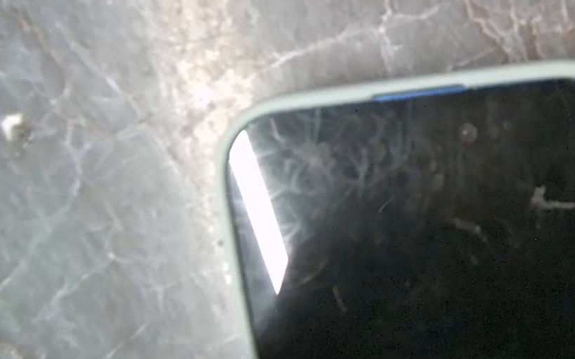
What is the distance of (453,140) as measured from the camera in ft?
0.252

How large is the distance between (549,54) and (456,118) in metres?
0.022

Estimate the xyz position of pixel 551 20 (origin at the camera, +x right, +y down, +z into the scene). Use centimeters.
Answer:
(4.6, -2.7, 7.5)

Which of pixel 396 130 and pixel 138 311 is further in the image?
pixel 138 311

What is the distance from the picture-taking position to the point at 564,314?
0.254 ft

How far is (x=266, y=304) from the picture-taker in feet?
0.322

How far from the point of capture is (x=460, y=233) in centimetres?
8.0

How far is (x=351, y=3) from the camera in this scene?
8.7 centimetres

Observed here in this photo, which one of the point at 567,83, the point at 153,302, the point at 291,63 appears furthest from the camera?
the point at 153,302

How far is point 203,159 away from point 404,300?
47 millimetres

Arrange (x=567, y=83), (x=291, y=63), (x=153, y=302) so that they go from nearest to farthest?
(x=567, y=83) < (x=291, y=63) < (x=153, y=302)

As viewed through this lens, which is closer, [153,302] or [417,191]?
[417,191]

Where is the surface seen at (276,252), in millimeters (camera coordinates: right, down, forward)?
(-1, 12, 95)

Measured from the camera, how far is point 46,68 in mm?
112

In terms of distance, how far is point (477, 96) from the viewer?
0.074m

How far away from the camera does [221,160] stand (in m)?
0.098

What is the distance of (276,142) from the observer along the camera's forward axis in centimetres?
9.0

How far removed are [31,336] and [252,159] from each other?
0.212ft

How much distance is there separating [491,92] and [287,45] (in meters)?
0.040

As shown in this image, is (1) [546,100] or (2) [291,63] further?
(2) [291,63]

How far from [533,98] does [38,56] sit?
0.094 m

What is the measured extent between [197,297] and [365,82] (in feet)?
0.178

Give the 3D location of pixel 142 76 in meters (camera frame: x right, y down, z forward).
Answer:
(-0.026, -0.019, 0.105)
